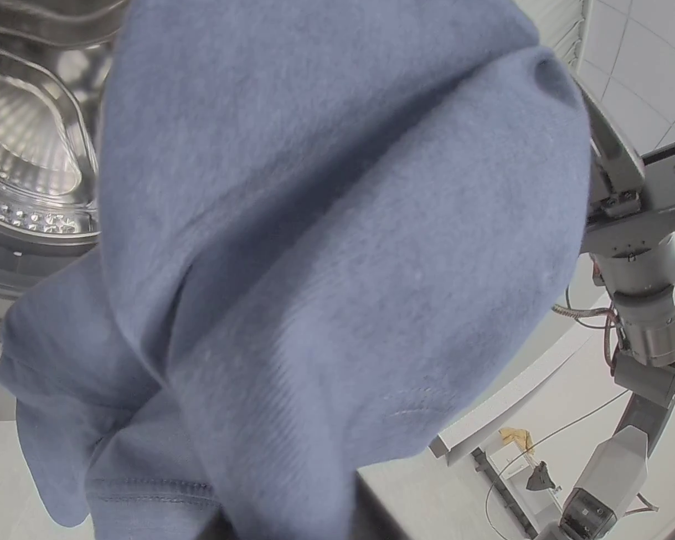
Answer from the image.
<question>From where the camera is, is the spot at pixel (496, 471) the more distant one compared to the spot at pixel (78, 99)?</question>
<answer>Yes</answer>
<question>Is it the spot at pixel (79, 204) or the spot at pixel (469, 469) that's closer to the camera?</question>
<answer>Looking at the spot at pixel (79, 204) and the spot at pixel (469, 469), what sits nearer the lens is the spot at pixel (79, 204).</answer>
<question>Depth to the spot at pixel (501, 482), please. A rough figure will do.</question>
<answer>The z-distance from the camera to the spot at pixel (501, 482) is 1.9 m.</answer>
